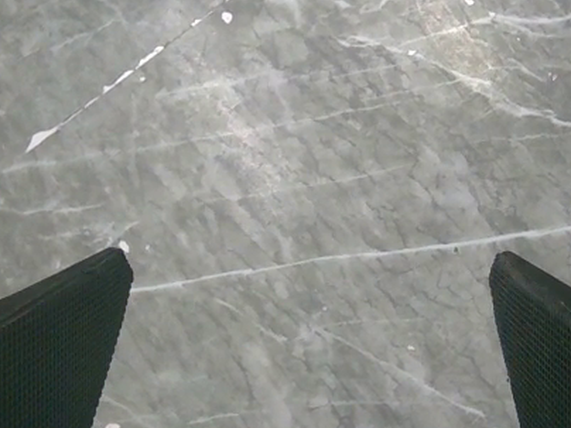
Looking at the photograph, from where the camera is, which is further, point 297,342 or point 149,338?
point 149,338

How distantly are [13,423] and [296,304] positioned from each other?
233 mm

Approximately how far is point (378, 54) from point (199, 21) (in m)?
0.10

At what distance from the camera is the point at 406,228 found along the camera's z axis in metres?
0.31

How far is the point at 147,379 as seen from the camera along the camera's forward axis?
1.179 ft

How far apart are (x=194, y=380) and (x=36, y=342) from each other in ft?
0.83

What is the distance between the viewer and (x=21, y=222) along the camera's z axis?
388 mm

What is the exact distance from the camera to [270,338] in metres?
0.33

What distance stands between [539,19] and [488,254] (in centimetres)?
11.7

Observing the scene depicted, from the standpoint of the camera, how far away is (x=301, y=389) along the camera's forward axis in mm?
328

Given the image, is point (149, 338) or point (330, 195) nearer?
point (330, 195)

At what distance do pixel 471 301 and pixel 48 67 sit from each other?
28.2 centimetres

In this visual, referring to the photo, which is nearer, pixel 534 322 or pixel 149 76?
pixel 534 322

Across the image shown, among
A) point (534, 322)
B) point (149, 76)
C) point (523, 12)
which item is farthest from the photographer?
point (149, 76)

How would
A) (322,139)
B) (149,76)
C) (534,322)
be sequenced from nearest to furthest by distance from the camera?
(534,322)
(322,139)
(149,76)

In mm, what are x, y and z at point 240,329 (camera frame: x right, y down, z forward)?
(-23, 63, 339)

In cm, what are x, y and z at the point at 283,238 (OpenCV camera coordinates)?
(0.0, 1.3, 33.0)

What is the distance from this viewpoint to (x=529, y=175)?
0.29m

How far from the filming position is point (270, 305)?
13.11 inches

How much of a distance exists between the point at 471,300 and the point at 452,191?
2.13 inches

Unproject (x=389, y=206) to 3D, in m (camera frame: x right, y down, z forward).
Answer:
(0.053, -0.004, 0.310)

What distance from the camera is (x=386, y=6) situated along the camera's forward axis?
308 mm

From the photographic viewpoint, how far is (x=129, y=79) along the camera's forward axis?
360mm
